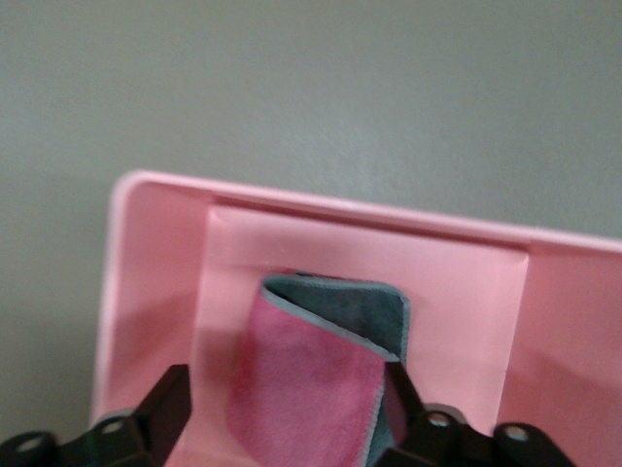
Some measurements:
Prompt: Gripper aimed at the cloth seen at <311, 388>, within 2 centimetres?
Response: no

Prompt: Along the gripper's axis, how far is the cloth seen at <311, 388> ahead of the jaws? [centimetres] Tell me briefly.
Response: That'd be 5.7 centimetres.

